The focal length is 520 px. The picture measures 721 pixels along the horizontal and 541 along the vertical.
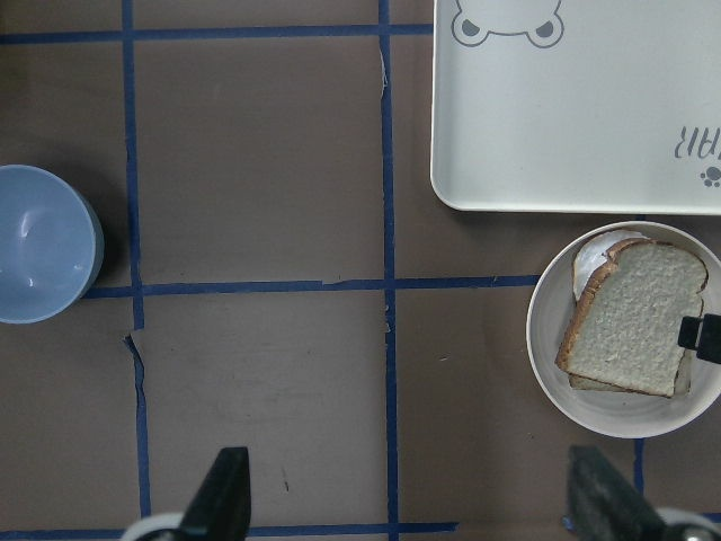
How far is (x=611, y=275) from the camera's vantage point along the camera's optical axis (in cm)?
45.3

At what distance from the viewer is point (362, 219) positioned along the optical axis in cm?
49.7

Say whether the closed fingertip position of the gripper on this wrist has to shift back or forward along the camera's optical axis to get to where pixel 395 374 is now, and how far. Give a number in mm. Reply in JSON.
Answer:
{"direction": "forward", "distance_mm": 342}

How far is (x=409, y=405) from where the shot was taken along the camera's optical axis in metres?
0.50

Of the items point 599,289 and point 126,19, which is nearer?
point 599,289

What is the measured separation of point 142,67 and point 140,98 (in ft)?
0.10

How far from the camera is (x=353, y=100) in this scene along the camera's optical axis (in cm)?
49.2

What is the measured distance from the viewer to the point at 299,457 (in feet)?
1.66

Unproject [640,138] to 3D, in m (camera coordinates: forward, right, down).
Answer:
(0.494, 0.261, -0.125)

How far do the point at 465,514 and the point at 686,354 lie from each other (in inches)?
10.15

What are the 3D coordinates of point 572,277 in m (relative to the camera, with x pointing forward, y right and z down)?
(0.483, 0.192, 0.008)

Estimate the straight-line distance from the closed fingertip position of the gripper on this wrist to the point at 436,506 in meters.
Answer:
0.39

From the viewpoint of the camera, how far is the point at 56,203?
0.48 m

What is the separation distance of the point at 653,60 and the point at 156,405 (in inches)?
22.75

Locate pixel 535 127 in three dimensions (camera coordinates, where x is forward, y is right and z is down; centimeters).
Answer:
(49.3, 16.1, -13.4)

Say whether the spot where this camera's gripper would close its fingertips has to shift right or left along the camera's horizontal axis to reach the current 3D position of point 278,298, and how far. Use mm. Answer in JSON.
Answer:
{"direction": "left", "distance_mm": 95}

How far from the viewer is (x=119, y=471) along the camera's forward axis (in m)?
0.51

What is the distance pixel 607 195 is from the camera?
49.7 centimetres

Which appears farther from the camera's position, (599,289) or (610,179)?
(610,179)

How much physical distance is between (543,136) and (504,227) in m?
0.09

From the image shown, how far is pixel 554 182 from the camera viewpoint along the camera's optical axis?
1.625ft

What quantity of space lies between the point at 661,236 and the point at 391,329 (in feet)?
0.87

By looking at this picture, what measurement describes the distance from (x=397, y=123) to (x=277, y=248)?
6.46 inches

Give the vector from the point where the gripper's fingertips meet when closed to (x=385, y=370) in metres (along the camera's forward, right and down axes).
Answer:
(0.342, 0.008, 0.039)
